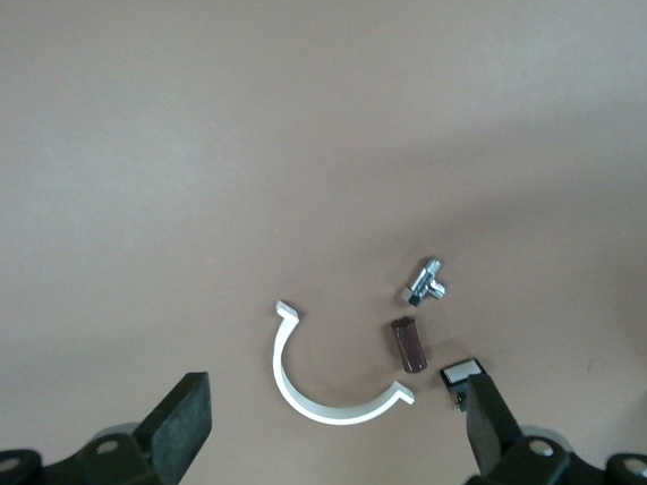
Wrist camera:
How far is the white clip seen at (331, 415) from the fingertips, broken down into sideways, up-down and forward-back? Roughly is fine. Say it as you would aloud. three centimetres left, nineteen centimetres down, thirty-four centimetres forward
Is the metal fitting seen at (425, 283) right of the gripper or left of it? right
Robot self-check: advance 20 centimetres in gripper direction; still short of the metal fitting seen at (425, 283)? yes
